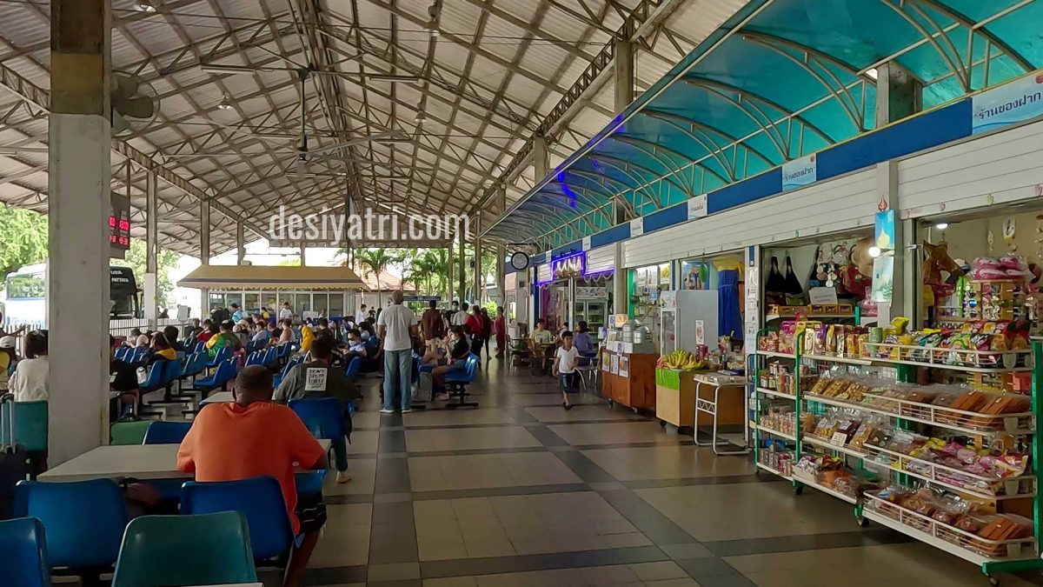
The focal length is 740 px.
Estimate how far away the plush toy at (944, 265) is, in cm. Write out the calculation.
Edges: (942, 241), (942, 283)
True span: about 29.6 cm
Span in pixels = 283 - 241 = 42 px
Depth = focal length * true span / span in pixels = 740 * 29.6 / 42 = 521.5 cm
